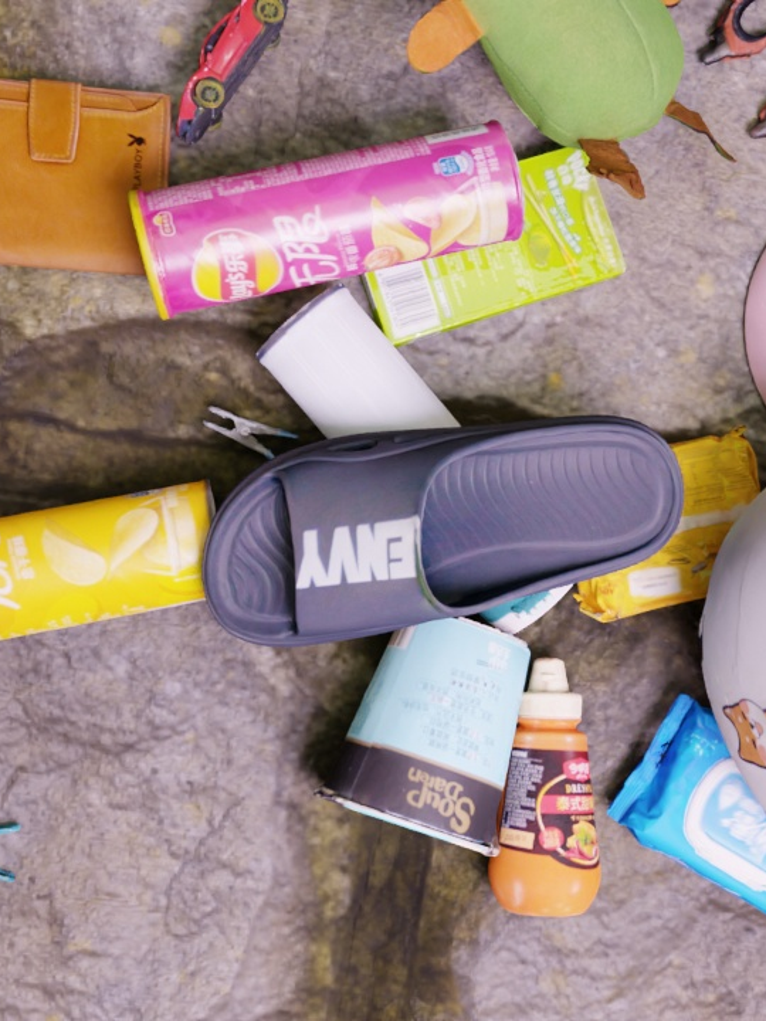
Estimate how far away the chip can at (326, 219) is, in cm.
72.9
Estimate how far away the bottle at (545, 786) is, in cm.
77.8
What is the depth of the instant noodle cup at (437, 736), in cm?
74.8
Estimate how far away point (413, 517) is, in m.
0.646
